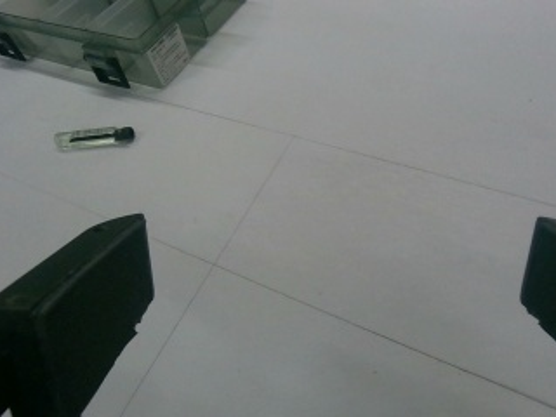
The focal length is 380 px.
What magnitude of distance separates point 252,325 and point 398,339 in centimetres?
6.5

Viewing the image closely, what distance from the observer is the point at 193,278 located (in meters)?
0.193

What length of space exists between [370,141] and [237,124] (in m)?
0.087

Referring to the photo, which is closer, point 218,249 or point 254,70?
point 218,249

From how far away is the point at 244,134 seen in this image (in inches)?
9.52

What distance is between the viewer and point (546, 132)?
204mm

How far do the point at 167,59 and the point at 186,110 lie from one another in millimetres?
40

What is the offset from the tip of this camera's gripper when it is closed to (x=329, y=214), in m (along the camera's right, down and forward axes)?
(0.012, -0.003, 0.088)

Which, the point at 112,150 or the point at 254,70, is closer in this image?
the point at 112,150

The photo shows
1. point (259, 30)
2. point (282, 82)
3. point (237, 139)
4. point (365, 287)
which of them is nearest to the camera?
point (365, 287)

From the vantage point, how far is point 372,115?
0.762 feet

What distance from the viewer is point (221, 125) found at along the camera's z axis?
24.9 centimetres

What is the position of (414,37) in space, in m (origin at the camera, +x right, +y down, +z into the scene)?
(0.099, -0.124, 0.267)

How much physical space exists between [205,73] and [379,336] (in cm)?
21.8

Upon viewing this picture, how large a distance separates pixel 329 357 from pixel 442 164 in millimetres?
121

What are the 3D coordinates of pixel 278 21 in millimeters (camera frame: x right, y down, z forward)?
(1, -151, 304)

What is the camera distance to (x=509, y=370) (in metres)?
0.146

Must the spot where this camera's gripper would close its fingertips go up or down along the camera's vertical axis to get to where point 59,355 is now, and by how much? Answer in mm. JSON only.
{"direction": "down", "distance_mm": 17}

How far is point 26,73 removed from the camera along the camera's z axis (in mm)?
320

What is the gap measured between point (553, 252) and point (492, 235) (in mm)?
110

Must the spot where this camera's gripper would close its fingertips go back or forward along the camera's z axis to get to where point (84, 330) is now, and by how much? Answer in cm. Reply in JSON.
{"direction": "back", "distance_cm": 4.4}

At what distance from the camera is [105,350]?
0.074 metres

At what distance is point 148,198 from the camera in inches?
8.88

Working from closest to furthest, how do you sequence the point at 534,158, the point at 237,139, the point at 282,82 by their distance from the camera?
1. the point at 534,158
2. the point at 237,139
3. the point at 282,82

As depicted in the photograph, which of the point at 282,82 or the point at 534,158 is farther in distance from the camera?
the point at 282,82

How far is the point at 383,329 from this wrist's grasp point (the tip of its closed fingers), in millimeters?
76

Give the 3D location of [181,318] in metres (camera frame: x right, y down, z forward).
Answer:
(-0.045, 0.052, 0.182)
